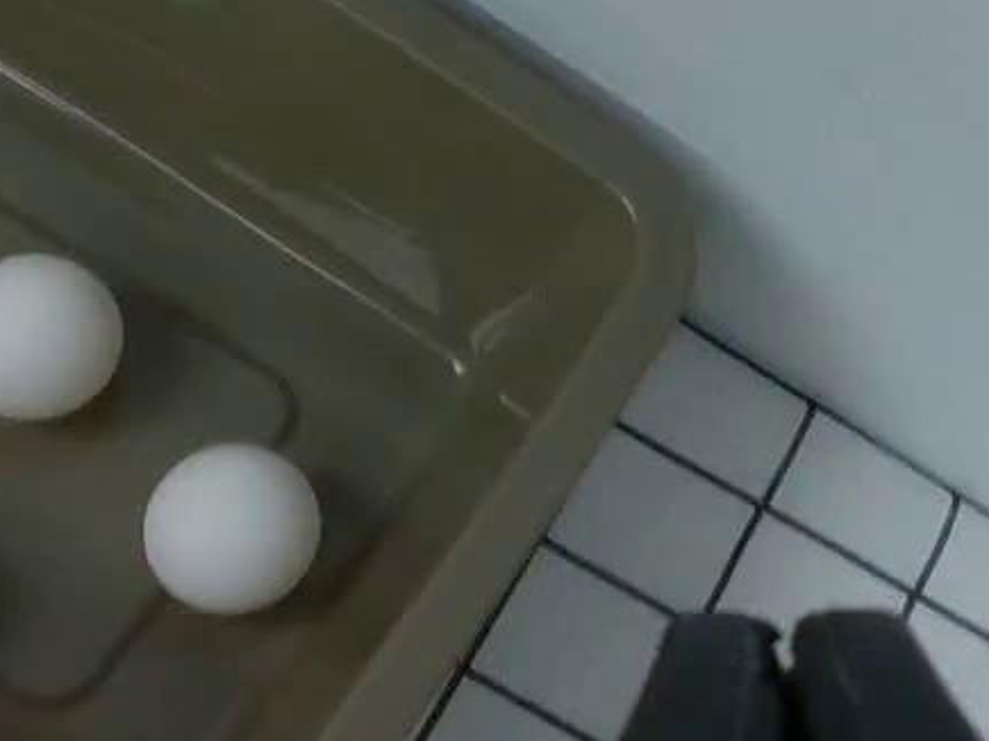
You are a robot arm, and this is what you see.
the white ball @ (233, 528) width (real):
39 millimeters
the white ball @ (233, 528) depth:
466 millimeters
